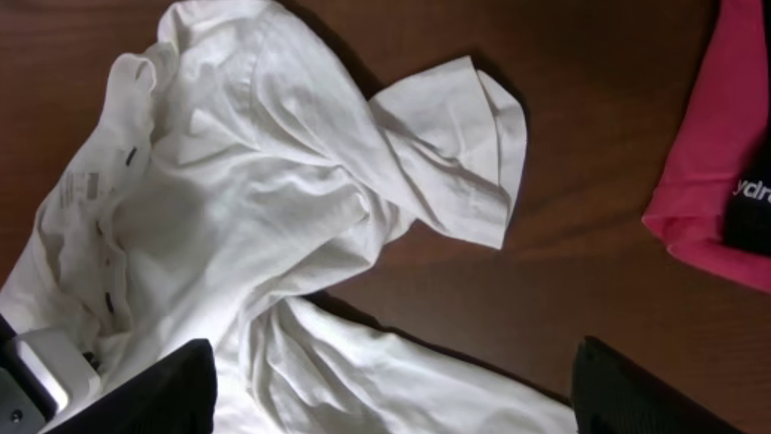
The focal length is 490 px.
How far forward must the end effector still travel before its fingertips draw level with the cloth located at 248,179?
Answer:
9.1 in
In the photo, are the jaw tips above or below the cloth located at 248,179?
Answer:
below
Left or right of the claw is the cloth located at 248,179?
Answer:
left
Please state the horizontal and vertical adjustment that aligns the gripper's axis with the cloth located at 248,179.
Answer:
left: 3.9 in, down: 2.0 in
